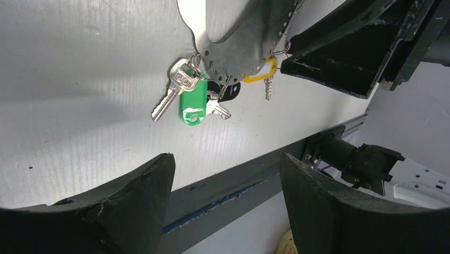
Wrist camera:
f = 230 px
Question: Turn the photo upside down with a half-turn. Is the plain silver key at [183, 83] then to the left or right of the yellow-tagged key at [266, 73]? Return JSON.
Answer: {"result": "right"}

Question: Which way do you tap the yellow-tagged key at [266, 73], right or left in this view, to close the gap between it and the green-tagged key at [192, 104]? Return JSON.
Answer: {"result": "left"}

